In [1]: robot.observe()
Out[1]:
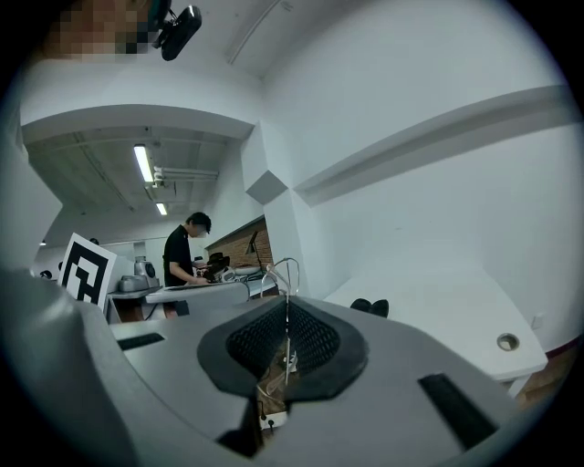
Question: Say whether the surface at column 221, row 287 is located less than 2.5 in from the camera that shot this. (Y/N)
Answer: N

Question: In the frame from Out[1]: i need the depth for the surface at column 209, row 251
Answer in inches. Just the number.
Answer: 175.6

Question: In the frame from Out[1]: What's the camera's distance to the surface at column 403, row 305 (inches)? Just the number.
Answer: 16.9

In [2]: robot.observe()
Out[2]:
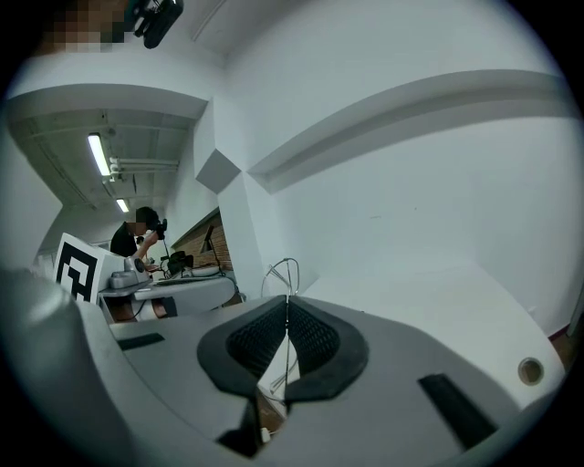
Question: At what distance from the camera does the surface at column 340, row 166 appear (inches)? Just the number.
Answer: 24.2

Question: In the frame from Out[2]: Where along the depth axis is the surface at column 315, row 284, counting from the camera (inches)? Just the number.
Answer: 28.0

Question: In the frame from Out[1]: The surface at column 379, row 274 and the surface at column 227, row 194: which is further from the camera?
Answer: surface at column 227, row 194

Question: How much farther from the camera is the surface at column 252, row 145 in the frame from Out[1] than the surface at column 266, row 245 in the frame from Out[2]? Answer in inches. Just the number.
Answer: 9.6

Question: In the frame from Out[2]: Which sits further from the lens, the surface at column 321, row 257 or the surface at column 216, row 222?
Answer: surface at column 216, row 222

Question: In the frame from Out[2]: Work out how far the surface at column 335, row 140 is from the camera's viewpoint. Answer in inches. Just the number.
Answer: 23.7

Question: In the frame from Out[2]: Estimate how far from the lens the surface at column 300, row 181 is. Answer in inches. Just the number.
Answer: 30.0

